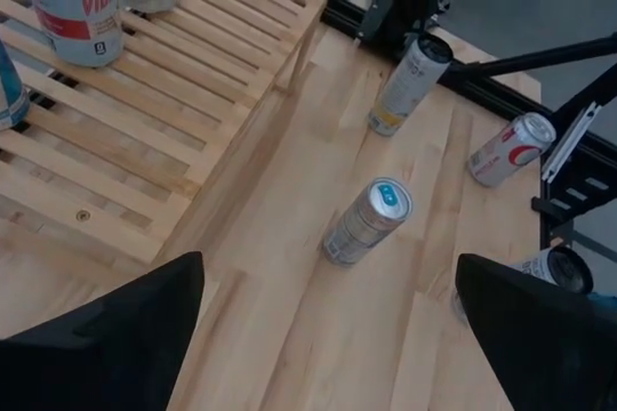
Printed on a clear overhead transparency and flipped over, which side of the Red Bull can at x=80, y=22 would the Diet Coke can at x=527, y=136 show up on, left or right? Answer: left
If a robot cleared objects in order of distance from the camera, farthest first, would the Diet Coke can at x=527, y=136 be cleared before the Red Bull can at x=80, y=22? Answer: yes
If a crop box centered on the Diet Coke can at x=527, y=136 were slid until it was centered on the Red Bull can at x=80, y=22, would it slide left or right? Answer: left
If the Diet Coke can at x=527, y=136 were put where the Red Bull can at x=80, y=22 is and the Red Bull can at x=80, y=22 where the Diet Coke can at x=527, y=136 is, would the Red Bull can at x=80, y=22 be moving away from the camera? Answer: yes
